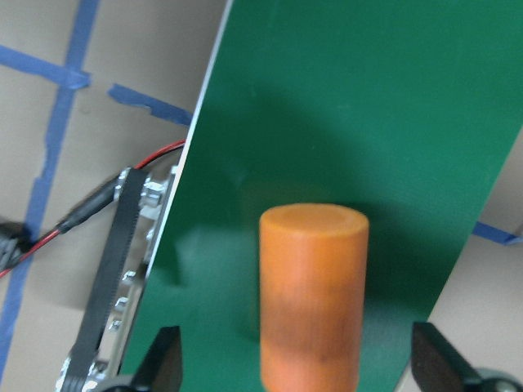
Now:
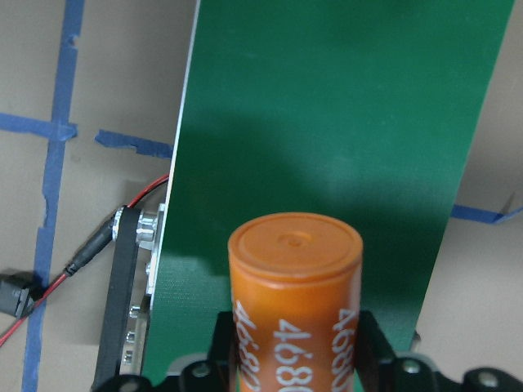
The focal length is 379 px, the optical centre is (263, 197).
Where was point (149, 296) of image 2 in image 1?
[146, 264]
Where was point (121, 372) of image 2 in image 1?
[104, 341]
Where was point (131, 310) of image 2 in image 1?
[125, 277]
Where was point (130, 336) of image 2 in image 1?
[120, 303]
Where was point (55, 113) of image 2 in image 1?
[69, 58]
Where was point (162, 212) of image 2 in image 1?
[173, 177]
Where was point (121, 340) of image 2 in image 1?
[109, 306]
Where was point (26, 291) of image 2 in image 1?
[14, 241]
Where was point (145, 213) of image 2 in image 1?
[152, 177]
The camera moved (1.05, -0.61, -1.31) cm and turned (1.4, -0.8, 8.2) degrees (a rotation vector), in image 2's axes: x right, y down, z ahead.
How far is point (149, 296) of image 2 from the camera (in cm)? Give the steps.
Match in image 1: (146, 264)
Lens distortion: small
Without the rotation = (146, 264) rotated by (-1.4, 0.8, -8.2) degrees = (163, 289)
Shift in x = 163 − 149 = 14 px
Pixels from centre = 163 − 263 = -100 px
Depth = (focal length × move right − pixels from centre × move ahead) ÷ shift = (379 × 1.05 − (-100) × (-1.31)) ÷ 14 = (397.95 − 131) ÷ 14 = 266.95 ÷ 14 = 19.1 cm
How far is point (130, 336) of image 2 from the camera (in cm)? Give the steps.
Match in image 1: (120, 303)
Lens distortion: small
Without the rotation = (120, 303) rotated by (-1.4, 0.8, -8.2) degrees = (142, 332)
Shift in x = 142 − 130 = 12 px
Pixels from centre = 142 − 263 = -121 px
Depth = (focal length × move right − pixels from centre × move ahead) ÷ shift = (379 × 1.05 − (-121) × (-1.31)) ÷ 12 = (397.95 − 158.51) ÷ 12 = 239.44 ÷ 12 = 20.0 cm
